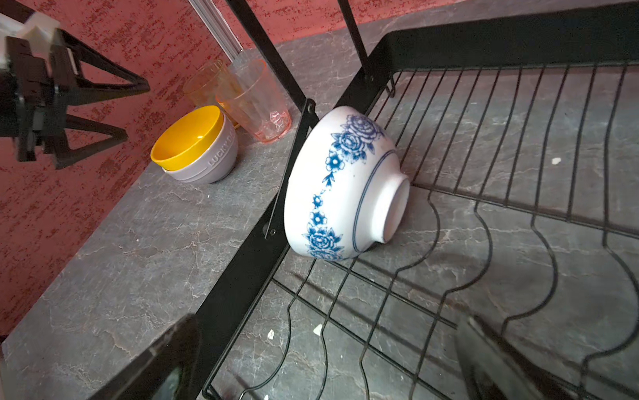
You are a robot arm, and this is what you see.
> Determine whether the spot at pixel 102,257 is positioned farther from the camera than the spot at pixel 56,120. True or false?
True
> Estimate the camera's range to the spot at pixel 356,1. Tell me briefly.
481 millimetres from the camera.
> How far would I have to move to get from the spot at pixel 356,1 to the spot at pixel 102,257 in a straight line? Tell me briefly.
~618 millimetres
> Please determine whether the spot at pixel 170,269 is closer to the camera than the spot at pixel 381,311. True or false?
False
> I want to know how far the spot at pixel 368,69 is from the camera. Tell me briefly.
280 millimetres or so.
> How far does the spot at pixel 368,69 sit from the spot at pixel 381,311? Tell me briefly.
Estimated: 227 millimetres.
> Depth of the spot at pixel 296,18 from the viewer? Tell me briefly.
Estimated at 570 millimetres.
